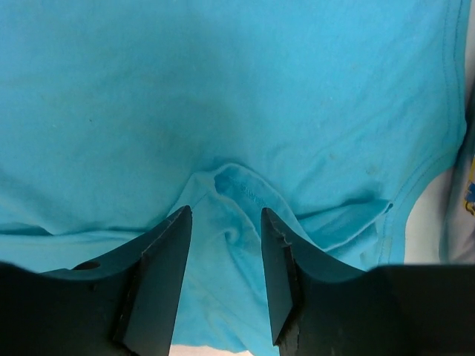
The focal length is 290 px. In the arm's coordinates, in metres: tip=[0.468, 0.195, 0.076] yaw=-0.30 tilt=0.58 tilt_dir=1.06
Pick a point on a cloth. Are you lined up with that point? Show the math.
Cloth: pixel (327, 103)
Spot straight below the gripper: (218, 182)
Offset right in the image: about 0.074 m
Offset up in the image: about 0.052 m
Image right, in the arm's axes = (cos(yaw), sin(yaw)) = (cos(-0.30), sin(-0.30)) = (0.955, -0.296)
Image up, in the arm's axes = (-sin(yaw), cos(yaw)) = (0.296, 0.955)
Move = offset right * image right + offset up * image up = 0.074 * (0.955, -0.296) + 0.052 * (0.296, 0.955) = (0.086, 0.028) m
New position = tip + move = (0.468, 0.195) + (0.086, 0.028) = (0.554, 0.223) m
Length of the move = sqrt(0.086^2 + 0.028^2) = 0.090 m
Lined up (within 0.02 m)? 0.090 >= 0.02, so no
